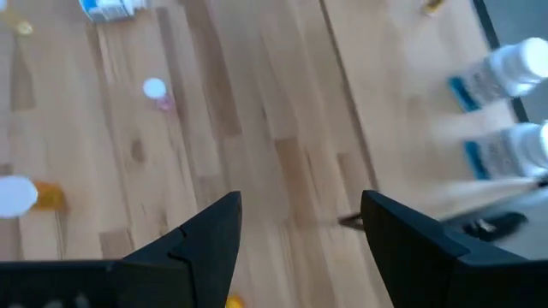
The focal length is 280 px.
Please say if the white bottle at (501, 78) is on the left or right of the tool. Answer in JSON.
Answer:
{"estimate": "right"}
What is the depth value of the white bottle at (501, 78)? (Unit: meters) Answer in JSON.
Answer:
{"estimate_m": 0.264}
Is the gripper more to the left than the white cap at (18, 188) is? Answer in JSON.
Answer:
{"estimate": false}
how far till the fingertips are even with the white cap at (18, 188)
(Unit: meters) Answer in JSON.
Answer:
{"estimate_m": 0.175}
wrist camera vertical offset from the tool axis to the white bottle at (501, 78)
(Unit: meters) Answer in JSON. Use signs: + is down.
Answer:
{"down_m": -0.031}
